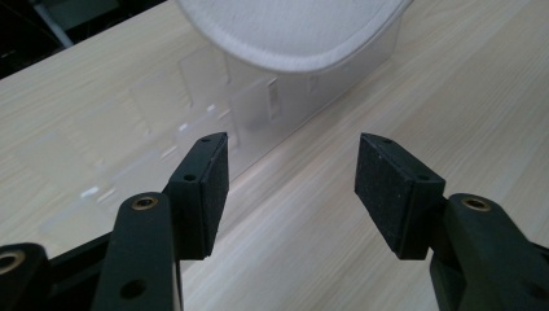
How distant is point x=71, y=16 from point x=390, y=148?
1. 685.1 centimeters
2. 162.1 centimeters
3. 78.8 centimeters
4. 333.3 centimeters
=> 2
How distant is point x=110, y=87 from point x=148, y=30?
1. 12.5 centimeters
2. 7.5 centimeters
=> 1
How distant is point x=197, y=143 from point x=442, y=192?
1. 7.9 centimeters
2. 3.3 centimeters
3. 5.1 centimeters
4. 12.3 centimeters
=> 1
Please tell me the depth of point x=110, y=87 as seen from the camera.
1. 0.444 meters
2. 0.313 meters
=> 2
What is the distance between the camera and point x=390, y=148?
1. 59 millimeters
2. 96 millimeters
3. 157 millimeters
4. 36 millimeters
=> 2
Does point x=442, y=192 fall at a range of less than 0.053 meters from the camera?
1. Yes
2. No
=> 2
